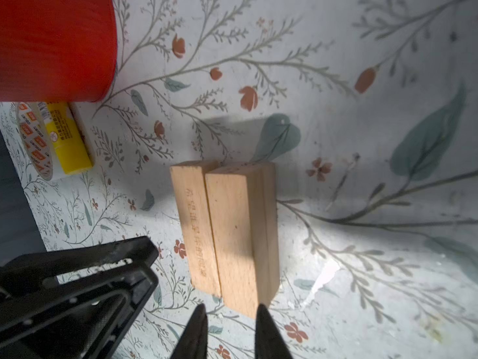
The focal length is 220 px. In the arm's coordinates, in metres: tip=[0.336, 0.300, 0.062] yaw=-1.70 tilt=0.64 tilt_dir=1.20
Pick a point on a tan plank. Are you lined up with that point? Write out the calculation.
Tan plank: at (189, 172)
Going straight down, the gripper lands at: (254, 285)
Error right in the image ≈ -0.039 m
Error up in the image ≈ 0.050 m
Image right, in the arm's axes = (cos(yaw), sin(yaw)) = (cos(-1.70), sin(-1.70)) = (-0.129, -0.992)
Image up, in the arm's axes = (-sin(yaw), cos(yaw)) = (0.992, -0.129)
Move = error right × image right + error up × image up = -0.039 × (-0.129, -0.992) + 0.050 × (0.992, -0.129) = (0.055, 0.032) m
Target = tip + move = (0.336, 0.300) + (0.055, 0.032) = (0.391, 0.332) m
Length of the move = √(0.055² + 0.032²) = 0.064 m
Lined up (within 0.02 m)? 0.064 ≥ 0.02, so no
